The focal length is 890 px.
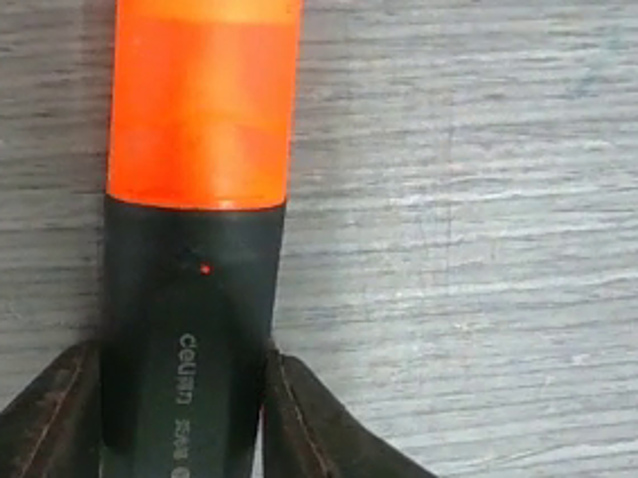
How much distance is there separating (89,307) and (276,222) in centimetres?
3.6

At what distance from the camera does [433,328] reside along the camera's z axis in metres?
0.160

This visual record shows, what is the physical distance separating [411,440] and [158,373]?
55 mm

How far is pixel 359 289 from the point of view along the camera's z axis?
0.507 ft

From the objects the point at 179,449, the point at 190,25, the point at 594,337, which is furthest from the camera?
the point at 594,337

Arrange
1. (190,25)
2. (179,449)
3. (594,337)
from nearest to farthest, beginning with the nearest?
(190,25)
(179,449)
(594,337)

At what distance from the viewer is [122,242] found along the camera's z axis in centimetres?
12.8

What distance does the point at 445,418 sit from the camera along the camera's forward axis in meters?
0.166

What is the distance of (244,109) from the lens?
12.4 cm

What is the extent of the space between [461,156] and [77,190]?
2.50 inches

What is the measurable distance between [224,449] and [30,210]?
50 millimetres

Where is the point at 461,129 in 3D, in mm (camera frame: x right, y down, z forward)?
(23, -18, 151)

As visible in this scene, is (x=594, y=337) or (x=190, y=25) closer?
(x=190, y=25)

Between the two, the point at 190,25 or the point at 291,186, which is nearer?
the point at 190,25

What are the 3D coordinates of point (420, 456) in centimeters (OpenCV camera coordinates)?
(1.9, 4.1, 16.8)

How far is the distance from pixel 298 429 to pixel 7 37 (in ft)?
0.238

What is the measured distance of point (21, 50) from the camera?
0.129 m

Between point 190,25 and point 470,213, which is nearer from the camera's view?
point 190,25

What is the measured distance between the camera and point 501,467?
17.3 cm

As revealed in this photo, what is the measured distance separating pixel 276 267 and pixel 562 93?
0.185ft

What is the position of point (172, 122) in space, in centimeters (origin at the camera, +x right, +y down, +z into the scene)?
(-2.0, -1.6, 12.2)

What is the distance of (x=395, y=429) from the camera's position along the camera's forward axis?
165 mm

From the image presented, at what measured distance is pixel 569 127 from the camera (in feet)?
0.510
